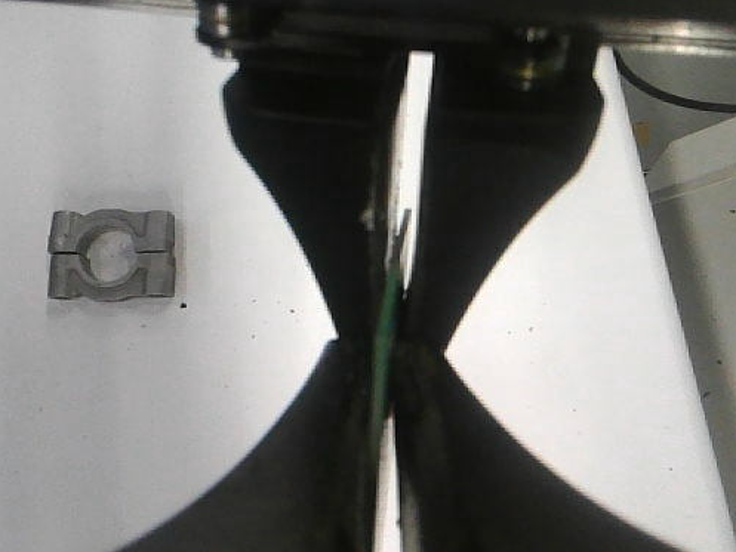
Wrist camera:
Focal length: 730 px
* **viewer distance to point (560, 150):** 0.109 meters.
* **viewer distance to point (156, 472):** 0.319 meters.
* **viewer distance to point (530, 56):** 0.096 meters.
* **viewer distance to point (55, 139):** 0.350 meters.
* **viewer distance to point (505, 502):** 0.070 meters.
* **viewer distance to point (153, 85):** 0.353 meters.
